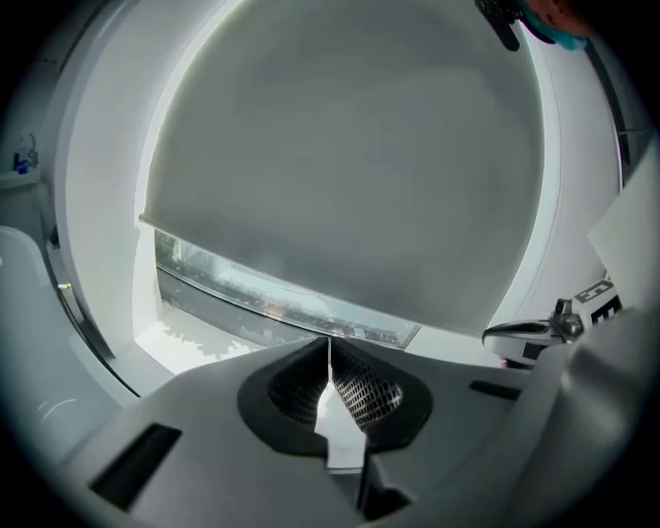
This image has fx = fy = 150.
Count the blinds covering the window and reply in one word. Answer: one
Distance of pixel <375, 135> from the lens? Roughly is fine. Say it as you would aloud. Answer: one hundred seventy-six millimetres
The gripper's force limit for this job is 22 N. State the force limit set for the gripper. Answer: 22 N
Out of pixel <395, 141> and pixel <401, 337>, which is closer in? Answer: pixel <395, 141>
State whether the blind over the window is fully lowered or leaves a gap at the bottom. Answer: leaves a gap at the bottom
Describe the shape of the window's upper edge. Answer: curved, like an arch
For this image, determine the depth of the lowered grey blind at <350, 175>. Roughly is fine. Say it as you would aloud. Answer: one hundred ninety-seven millimetres
